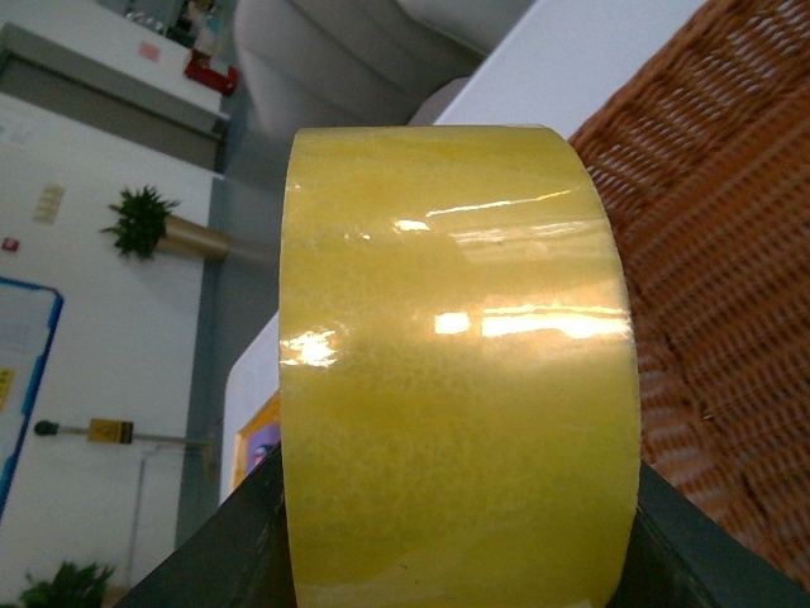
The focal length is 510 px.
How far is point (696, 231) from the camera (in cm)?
29.3
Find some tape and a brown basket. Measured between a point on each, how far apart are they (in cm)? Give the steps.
Tape: pixel (449, 342), depth ≈ 6.6 cm
Brown basket: pixel (729, 252), depth ≈ 27.6 cm
Gap across the image ≈ 17.7 cm
Depth gap = 27.6 - 6.6 = 21.0 cm
Distance = sqrt(gap across the image^2 + depth gap^2) = sqrt(17.7^2 + 21.0^2) = 27.5 cm
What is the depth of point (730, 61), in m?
0.265
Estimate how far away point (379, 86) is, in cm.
117.4
